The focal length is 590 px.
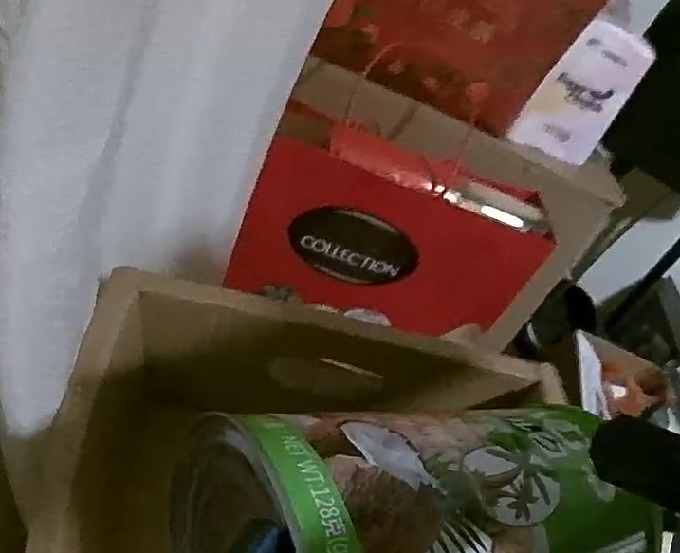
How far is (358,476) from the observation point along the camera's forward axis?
0.12m

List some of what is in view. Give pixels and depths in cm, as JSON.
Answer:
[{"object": "green coconut-print can", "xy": [447, 510], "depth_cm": 12.2}, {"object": "open cardboard box", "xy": [333, 349], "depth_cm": 28.4}]

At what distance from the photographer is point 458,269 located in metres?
0.53

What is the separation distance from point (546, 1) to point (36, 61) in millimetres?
474

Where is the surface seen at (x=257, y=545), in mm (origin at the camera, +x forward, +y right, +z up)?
(103, -18, -50)

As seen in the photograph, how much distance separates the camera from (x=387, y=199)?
481 mm

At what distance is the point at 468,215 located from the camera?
0.48m

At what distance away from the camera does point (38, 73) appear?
111 mm

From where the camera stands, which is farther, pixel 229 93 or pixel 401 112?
pixel 401 112

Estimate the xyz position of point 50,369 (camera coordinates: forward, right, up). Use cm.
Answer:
(18.8, -10.4, -2.8)

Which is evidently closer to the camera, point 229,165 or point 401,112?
point 229,165

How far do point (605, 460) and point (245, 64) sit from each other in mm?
251

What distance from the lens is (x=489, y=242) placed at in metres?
0.50

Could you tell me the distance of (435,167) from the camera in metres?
0.51

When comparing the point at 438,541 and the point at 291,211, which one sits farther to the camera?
the point at 291,211

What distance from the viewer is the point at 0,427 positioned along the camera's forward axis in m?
0.18

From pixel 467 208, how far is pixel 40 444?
0.38 m

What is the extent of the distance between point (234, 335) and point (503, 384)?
14.2 centimetres
